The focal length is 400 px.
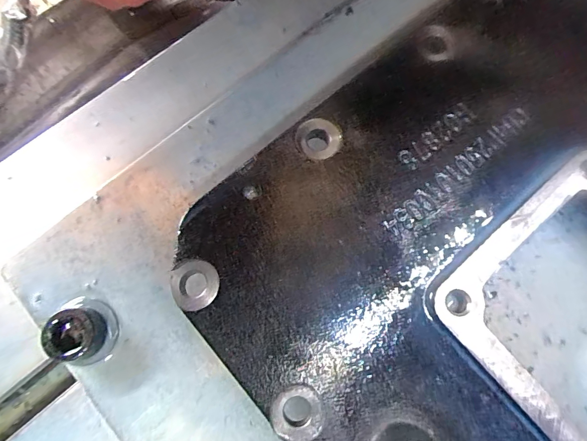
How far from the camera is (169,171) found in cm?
22.2

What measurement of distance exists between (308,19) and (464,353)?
238 mm

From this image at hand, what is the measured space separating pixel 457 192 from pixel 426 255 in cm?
3.4

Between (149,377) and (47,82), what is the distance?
24.90 inches

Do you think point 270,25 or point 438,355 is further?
point 270,25

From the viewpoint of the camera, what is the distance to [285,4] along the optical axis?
0.28m

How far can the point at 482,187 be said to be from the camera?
182 millimetres

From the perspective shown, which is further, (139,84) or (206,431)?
(139,84)

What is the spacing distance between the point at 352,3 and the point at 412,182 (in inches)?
5.43

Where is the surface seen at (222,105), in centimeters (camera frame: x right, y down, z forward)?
(-4.1, -6.8, 23.3)

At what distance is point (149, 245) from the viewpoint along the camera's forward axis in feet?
0.69

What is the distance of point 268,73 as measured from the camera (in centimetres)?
23.9

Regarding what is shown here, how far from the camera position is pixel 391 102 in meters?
0.19

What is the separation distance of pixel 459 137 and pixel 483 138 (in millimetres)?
12

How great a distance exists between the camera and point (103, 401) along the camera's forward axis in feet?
0.63

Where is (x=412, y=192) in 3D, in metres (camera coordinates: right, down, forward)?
(0.055, -0.013, 0.181)

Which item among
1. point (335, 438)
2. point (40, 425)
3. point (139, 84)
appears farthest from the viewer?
point (139, 84)

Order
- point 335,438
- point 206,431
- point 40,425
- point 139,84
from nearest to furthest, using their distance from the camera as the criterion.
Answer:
1. point 335,438
2. point 206,431
3. point 40,425
4. point 139,84

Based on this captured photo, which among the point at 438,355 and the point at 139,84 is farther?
the point at 139,84

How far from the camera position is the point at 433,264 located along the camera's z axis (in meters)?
0.17

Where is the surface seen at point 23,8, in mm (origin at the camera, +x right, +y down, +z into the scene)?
(-305, -239, 448)

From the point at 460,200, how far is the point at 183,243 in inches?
4.95

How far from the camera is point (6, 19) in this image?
451 millimetres
